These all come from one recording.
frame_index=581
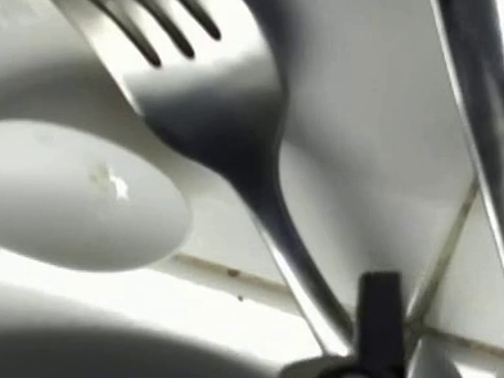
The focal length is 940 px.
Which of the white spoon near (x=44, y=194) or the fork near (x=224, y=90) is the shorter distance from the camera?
fork

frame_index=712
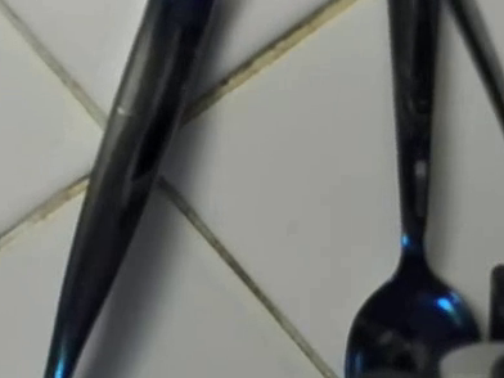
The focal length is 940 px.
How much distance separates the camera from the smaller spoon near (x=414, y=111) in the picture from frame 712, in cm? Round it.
17

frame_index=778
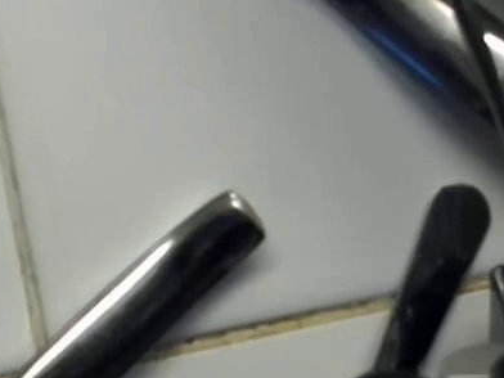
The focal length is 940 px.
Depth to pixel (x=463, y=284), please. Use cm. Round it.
18

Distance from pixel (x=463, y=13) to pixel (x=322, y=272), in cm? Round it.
5

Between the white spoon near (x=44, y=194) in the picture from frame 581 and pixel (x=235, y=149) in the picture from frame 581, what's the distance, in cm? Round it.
4

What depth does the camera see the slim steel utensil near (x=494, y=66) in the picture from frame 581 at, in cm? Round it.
15

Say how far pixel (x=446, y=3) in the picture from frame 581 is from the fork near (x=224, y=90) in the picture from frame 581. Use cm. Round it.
4

